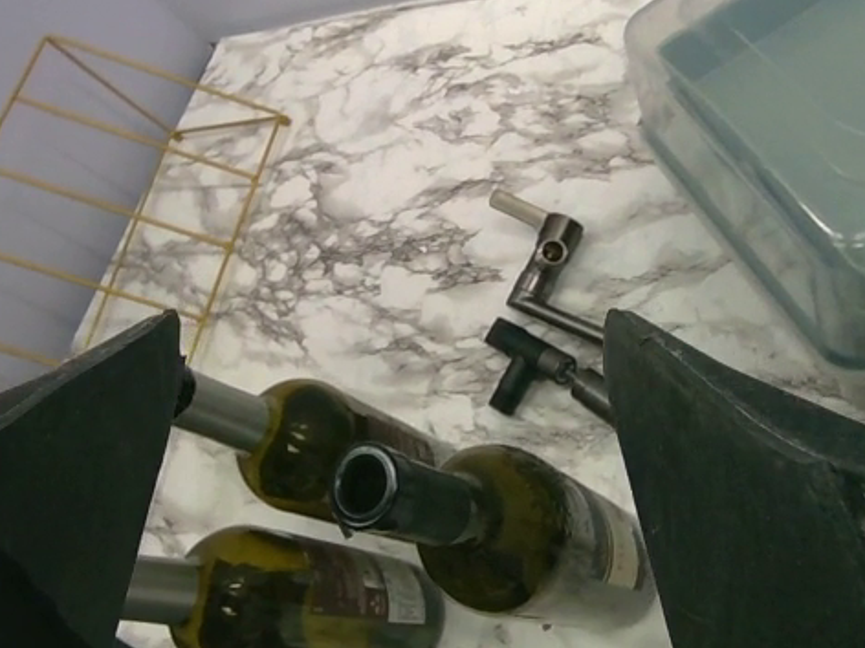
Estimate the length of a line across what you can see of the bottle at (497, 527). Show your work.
True size ≈ 6.8 cm
Opposite edges: (455, 598), (539, 460)
Apparent size = sqrt((539 - 455)^2 + (598 - 460)^2) = 162 px
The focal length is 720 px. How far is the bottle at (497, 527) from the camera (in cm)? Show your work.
Distance = focal length * true size / apparent size = 720 * 6.8 / 162 = 30.2 cm
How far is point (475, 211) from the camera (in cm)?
65.4
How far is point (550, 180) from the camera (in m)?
0.63
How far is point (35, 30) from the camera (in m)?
0.86
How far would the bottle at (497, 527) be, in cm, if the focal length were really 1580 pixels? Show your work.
Distance = focal length * true size / apparent size = 1580 * 6.8 / 162 = 66.3 cm
